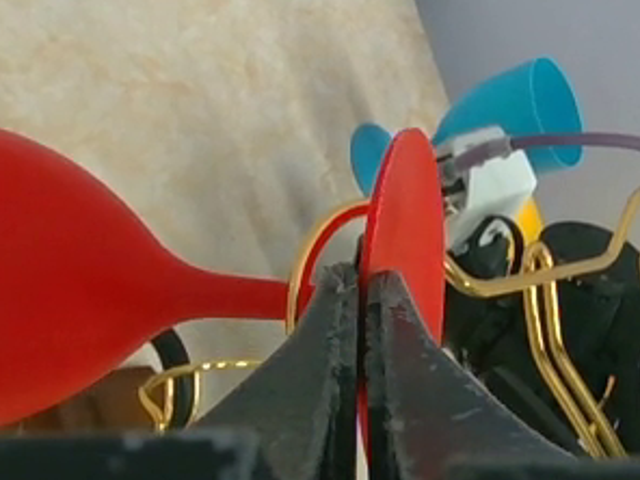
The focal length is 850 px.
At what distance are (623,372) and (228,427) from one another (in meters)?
0.392

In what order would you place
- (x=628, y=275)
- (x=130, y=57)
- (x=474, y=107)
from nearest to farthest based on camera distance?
1. (x=628, y=275)
2. (x=130, y=57)
3. (x=474, y=107)

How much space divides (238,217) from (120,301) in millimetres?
376

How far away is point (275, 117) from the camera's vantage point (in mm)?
615

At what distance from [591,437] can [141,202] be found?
28.4cm

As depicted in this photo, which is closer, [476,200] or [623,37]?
[476,200]

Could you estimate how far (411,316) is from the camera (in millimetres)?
118

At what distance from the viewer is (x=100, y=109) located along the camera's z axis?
0.494 metres

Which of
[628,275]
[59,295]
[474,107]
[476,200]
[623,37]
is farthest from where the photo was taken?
[623,37]

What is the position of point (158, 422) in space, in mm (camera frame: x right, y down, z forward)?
(-80, 91, 435)

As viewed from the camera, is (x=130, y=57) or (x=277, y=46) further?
(x=277, y=46)

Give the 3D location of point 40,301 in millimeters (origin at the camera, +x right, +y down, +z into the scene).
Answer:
(-60, 13, 185)

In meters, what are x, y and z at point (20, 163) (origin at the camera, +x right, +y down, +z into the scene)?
(-0.071, -0.018, 0.203)

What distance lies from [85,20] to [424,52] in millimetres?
399

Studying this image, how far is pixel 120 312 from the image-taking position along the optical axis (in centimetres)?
19.0

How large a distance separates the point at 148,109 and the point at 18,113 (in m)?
0.091

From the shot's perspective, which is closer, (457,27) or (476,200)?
(476,200)

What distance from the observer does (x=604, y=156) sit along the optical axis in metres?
0.826

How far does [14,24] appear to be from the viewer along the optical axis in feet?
1.505

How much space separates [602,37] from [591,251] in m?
0.433

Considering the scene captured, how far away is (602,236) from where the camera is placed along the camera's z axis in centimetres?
43.7

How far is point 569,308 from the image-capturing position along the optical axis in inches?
16.83

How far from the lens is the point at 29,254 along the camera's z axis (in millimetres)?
187
